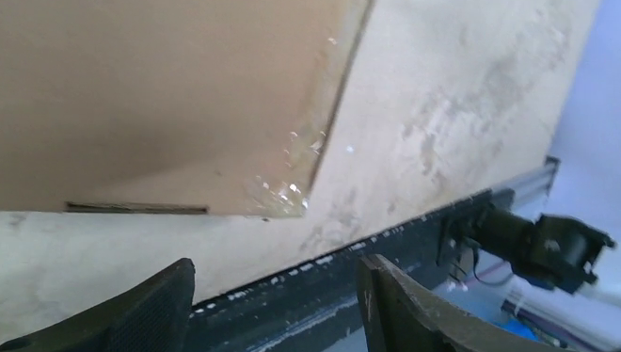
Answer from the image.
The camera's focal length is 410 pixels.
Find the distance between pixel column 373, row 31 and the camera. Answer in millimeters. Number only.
311
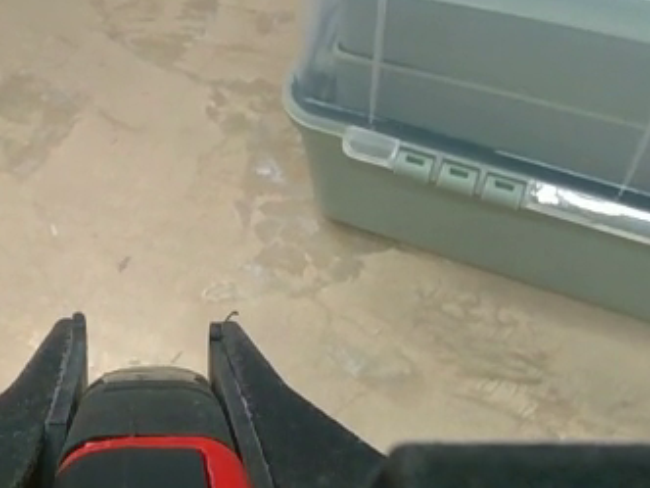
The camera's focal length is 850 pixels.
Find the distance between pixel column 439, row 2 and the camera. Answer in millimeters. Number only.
344
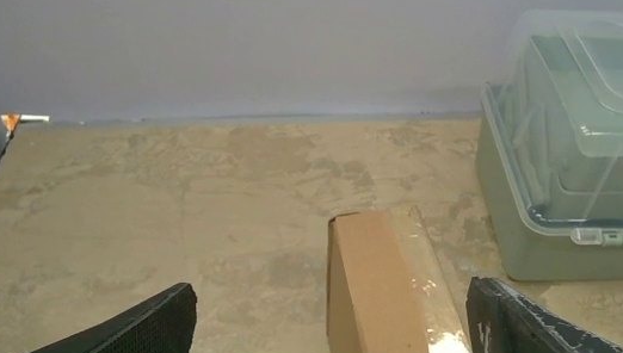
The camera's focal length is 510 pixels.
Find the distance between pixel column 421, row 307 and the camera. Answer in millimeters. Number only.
297
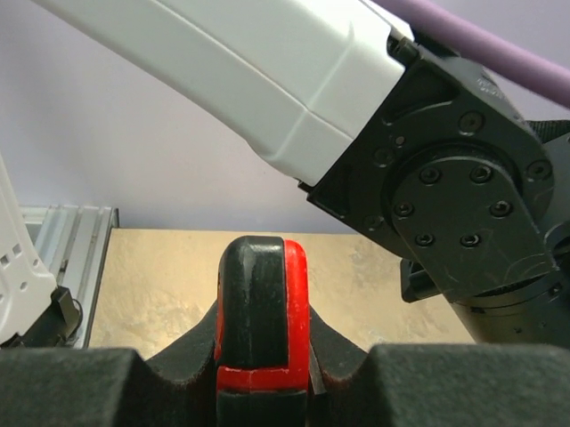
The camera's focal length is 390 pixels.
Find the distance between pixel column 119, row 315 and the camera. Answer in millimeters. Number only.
467
